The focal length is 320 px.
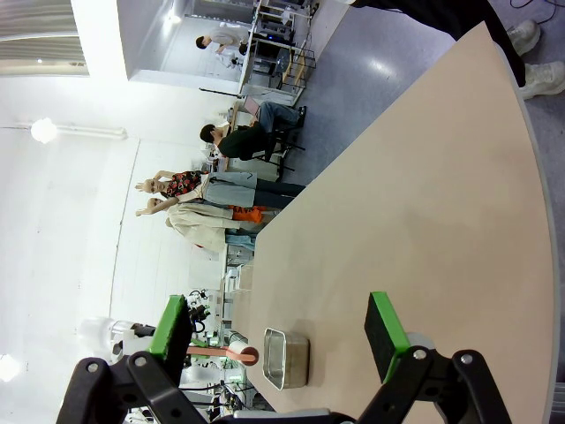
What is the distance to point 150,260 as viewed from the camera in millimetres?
4568

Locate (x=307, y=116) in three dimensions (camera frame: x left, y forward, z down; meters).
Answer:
(-0.275, 3.661, -1.187)

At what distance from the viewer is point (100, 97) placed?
411.6 cm

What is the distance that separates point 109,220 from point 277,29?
405.6 centimetres

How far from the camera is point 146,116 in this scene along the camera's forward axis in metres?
4.565

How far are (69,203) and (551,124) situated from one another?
5.670 meters

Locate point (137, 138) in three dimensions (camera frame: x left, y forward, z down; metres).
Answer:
(2.509, 4.981, -1.341)

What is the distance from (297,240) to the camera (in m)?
0.813

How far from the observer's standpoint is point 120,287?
432.1 cm

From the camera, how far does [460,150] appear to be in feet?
1.023

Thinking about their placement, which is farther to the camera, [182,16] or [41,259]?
[182,16]

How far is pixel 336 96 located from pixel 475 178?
2.784 m

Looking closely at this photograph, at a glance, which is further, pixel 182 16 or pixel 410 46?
pixel 182 16

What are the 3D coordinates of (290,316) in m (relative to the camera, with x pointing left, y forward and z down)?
(-0.016, 0.777, 0.249)

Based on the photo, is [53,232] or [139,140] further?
[139,140]

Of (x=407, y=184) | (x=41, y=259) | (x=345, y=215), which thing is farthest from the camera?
(x=41, y=259)

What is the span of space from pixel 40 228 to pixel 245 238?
3.658m

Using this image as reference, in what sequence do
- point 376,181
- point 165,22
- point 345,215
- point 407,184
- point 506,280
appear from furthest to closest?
point 165,22 > point 345,215 > point 376,181 > point 407,184 > point 506,280

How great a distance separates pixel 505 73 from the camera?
0.245 metres

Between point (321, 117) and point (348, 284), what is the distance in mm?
2882

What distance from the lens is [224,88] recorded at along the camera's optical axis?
429.4cm

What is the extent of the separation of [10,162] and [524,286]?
6.379 m

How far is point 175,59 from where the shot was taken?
4.542m
